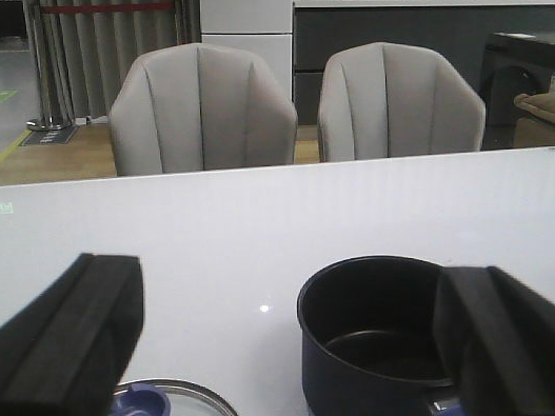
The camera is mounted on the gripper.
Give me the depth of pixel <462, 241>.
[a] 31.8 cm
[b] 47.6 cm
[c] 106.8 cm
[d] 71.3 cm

d

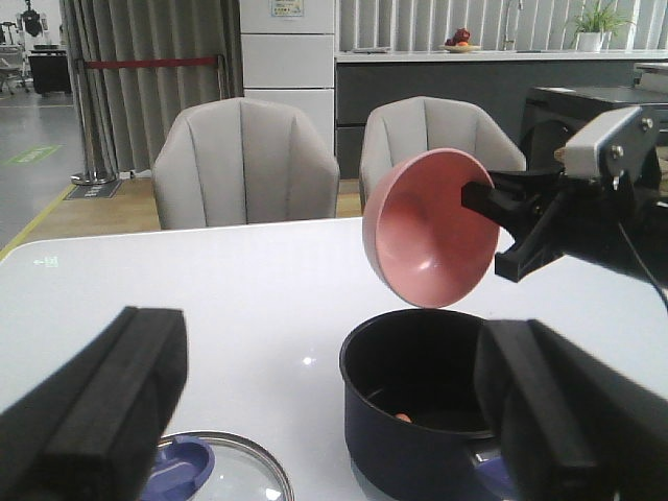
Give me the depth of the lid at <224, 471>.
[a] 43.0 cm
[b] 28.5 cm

a

